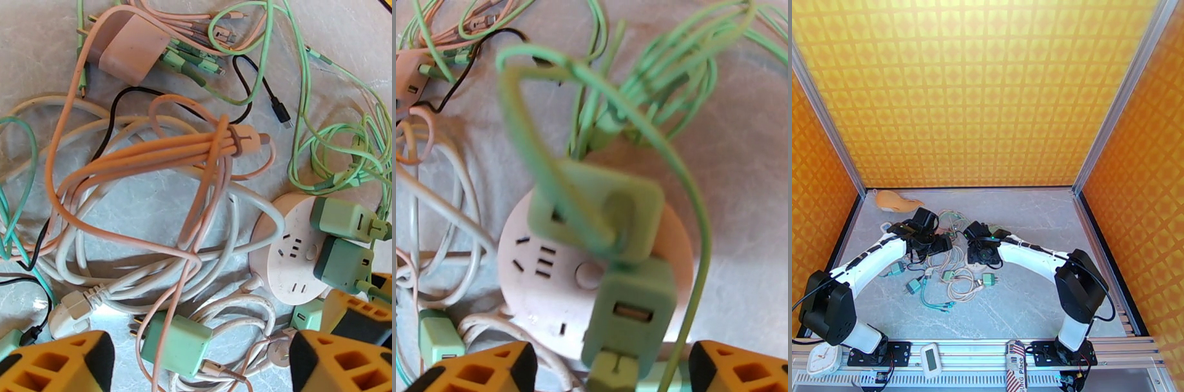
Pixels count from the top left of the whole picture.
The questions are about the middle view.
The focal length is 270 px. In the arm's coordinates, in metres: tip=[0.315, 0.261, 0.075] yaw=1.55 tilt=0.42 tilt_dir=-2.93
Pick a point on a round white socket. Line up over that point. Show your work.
Round white socket: pixel (539, 277)
Where the gripper would land: (618, 344)
Offset right in the picture ≈ -0.043 m
Offset up in the picture ≈ 0.013 m
Picture right, in the arm's axes = (cos(yaw), sin(yaw)) = (cos(1.55), sin(1.55)) = (0.021, 1.000)
Picture up, in the arm's axes = (-sin(yaw), cos(yaw)) = (-1.000, 0.021)
Move = offset right × picture right + offset up × picture up = -0.043 × (0.021, 1.000) + 0.013 × (-1.000, 0.021) = (-0.014, -0.043) m
Goal = tip + move = (0.315, 0.261) + (-0.014, -0.043) = (0.301, 0.218) m
Distance to move = √((-0.014)² + (-0.043)²) = 0.045 m
Already lined up (within 0.02 m)? 0.045 ≥ 0.02, so no
